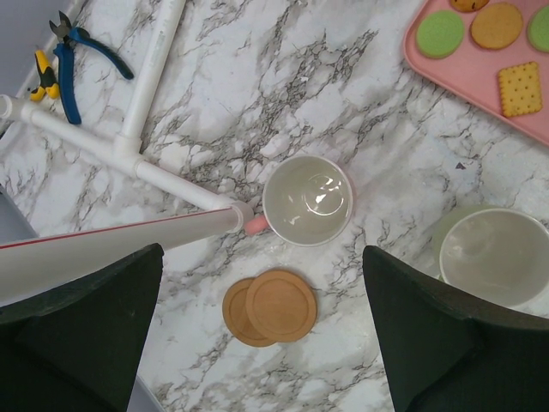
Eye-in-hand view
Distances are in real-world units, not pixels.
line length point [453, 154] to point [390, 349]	298 millimeters.
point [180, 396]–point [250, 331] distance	164 millimeters.
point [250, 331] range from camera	431 millimeters.
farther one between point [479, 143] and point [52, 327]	Point [479, 143].
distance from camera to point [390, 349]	114 millimeters.
